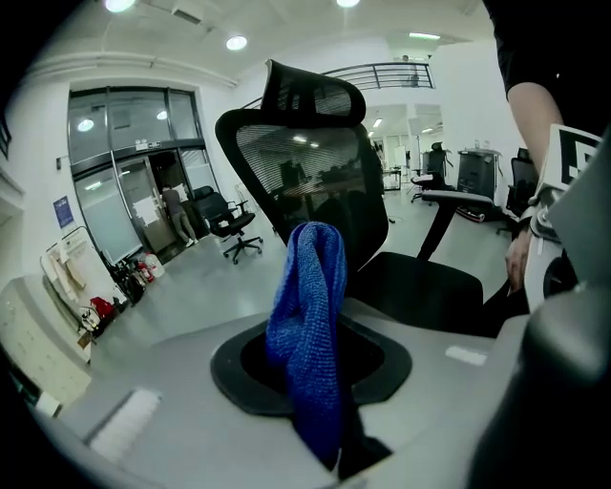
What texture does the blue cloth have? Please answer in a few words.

A bumpy, woven texture

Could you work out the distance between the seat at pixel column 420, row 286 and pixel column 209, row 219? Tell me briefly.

209 centimetres

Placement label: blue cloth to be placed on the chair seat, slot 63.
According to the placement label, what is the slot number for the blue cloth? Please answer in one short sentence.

The slot number for the blue cloth is 63.

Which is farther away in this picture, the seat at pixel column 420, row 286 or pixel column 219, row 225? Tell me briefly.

My answer is pixel column 219, row 225.

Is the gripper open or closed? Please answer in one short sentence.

The gripper appears to be closed on the blue cloth.

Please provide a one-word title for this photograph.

Office

